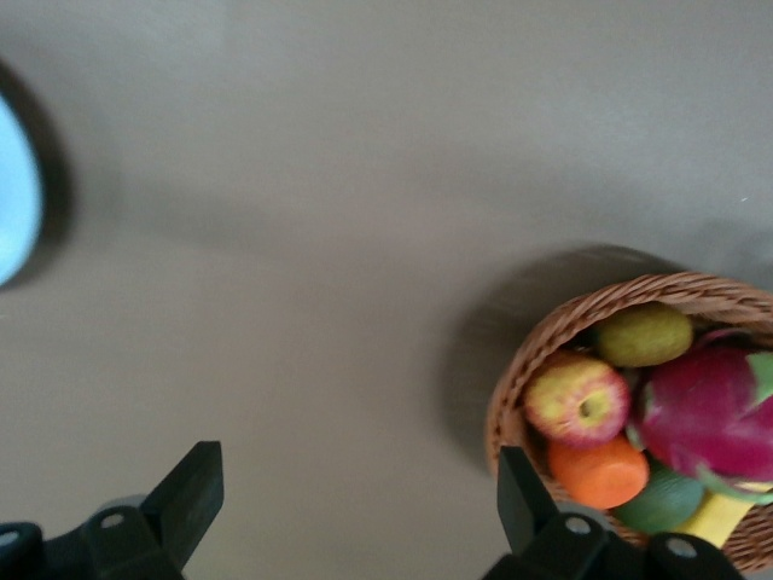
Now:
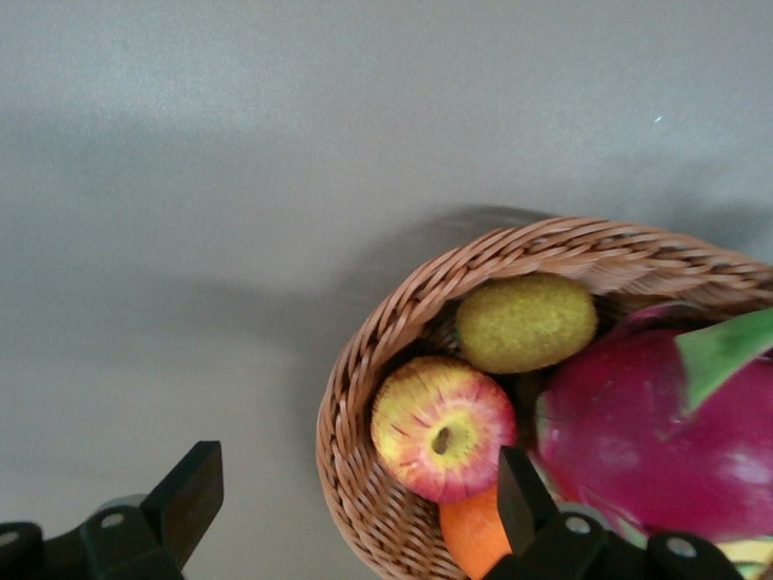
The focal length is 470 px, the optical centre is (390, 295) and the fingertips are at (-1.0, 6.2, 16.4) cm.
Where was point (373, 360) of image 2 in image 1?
[549, 353]
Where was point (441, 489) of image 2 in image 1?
[581, 440]
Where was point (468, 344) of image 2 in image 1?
[609, 347]
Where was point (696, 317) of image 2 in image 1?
[743, 338]
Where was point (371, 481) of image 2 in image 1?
[521, 432]
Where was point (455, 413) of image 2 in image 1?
[596, 392]
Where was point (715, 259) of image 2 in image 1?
out of view
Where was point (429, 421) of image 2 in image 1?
[580, 396]
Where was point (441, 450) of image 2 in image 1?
[584, 415]
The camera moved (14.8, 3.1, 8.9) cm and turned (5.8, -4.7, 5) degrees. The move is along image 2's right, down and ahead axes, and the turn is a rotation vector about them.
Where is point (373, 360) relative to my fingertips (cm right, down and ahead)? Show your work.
Match in image 1: (549, 353)
Lens distortion: small
Without the rotation = (549, 353) rotated by (-5.8, 4.7, -5) degrees = (603, 388)
Parallax in x = 603 - 373 = 230 px
Pixels from centre = 603 - 390 = 213 px
Depth = (focal length * move right - pixels from centre * move ahead) / parallax = (470 * 14.8 - 213 * 8.9) / 230 = (6956 - 1895.7) / 230 = 5060.3 / 230 = 22.0 cm
Right of the camera = (x - centre x) * depth / focal length = (373 - 390) * 22.0 / 470 = -0.8 cm
Down from the camera = (y - centre y) * depth / focal length = (360 - 295) * 22.0 / 470 = 3.0 cm
Offset = (right, down, depth) - fingertips = (-0.8, 3.0, 22.0) - (-1.0, 6.2, 16.4) = (0.2, -3.2, 5.6) cm
If I closed now, would that point be between the fingertips? no
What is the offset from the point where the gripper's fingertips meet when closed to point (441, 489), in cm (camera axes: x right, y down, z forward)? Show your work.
Match in image 1: (581, 440)
Lens distortion: small
Without the rotation = (581, 440) rotated by (-5.8, 4.7, -5) degrees = (651, 480)
Parallax in x = 651 - 441 = 210 px
Pixels from centre = 651 - 390 = 261 px
Depth = (focal length * move right - pixels from centre * move ahead) / parallax = (470 * 14.8 - 261 * 8.9) / 210 = (6956 - 2322.9) / 210 = 4633.1 / 210 = 22.1 cm
Right of the camera = (x - centre x) * depth / focal length = (441 - 390) * 22.1 / 470 = 2.4 cm
Down from the camera = (y - centre y) * depth / focal length = (489 - 295) * 22.1 / 470 = 9.1 cm
Offset = (right, down, depth) - fingertips = (2.4, 9.1, 22.1) - (-1.0, 6.2, 16.4) = (3.4, 2.9, 5.7) cm
If I closed now, would that point be between the fingertips? no
